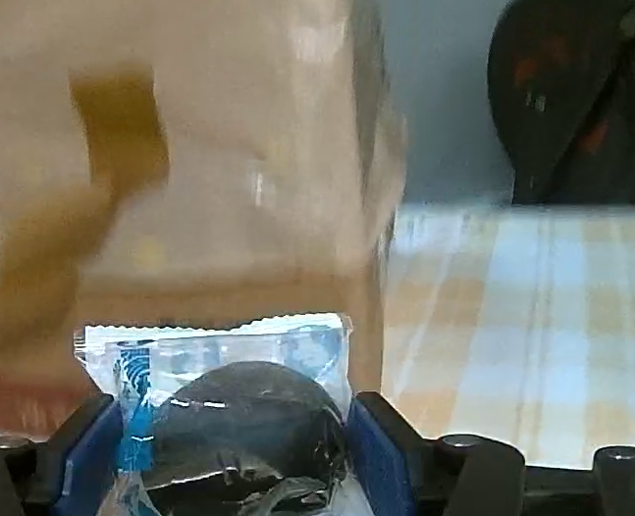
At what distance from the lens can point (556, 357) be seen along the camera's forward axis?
0.321 m

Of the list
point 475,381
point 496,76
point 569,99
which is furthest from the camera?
point 496,76

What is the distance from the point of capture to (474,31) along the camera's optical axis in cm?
155.3

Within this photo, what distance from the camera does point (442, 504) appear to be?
0.090 metres

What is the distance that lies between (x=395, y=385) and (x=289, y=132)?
14.6 centimetres

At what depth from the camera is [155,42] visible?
0.673 ft

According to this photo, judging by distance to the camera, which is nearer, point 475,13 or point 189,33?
point 189,33

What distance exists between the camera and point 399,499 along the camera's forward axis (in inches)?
3.82

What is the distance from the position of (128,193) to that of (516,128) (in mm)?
1344

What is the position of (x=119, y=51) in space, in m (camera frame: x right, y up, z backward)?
(-0.059, 0.062, -0.207)

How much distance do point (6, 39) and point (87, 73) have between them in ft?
0.101

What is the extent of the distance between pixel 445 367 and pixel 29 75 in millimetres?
214

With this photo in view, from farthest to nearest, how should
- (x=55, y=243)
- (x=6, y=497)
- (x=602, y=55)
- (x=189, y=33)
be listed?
1. (x=602, y=55)
2. (x=55, y=243)
3. (x=189, y=33)
4. (x=6, y=497)

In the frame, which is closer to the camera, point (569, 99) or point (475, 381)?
point (475, 381)

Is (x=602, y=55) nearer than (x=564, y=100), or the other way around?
(x=602, y=55)

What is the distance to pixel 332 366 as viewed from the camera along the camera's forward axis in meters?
0.139

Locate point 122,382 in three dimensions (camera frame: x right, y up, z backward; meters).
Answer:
(-0.035, -0.023, -0.129)

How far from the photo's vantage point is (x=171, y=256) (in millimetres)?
239

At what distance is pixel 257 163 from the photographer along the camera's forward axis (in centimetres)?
22.0

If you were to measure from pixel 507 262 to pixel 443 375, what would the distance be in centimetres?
11.8

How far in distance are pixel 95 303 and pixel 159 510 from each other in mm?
141

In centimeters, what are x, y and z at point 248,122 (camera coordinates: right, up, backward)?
(-2.0, 4.0, -21.4)

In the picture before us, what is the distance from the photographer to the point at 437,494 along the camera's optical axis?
0.298ft
